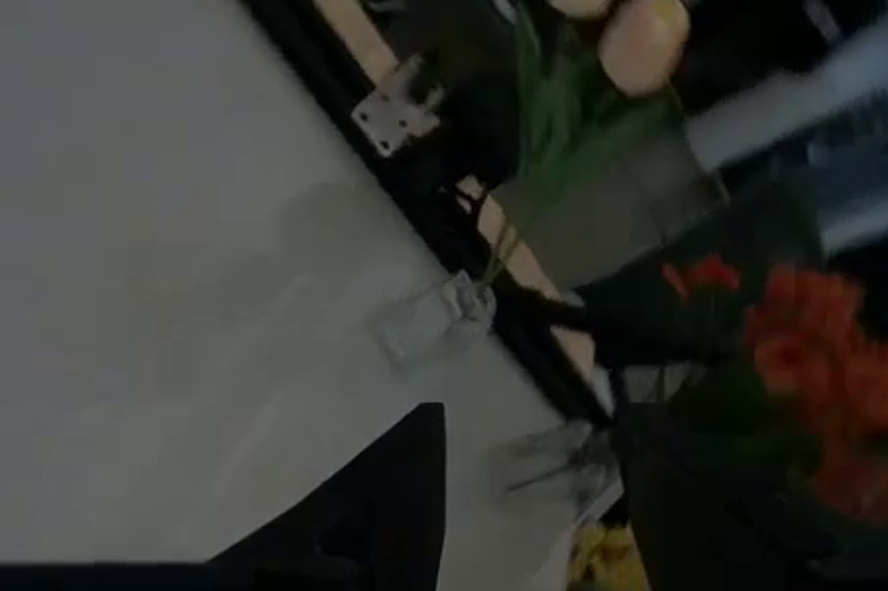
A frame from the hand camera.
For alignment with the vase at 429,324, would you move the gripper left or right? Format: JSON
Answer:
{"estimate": "left"}
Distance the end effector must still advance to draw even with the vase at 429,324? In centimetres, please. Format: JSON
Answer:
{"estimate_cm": 36.3}
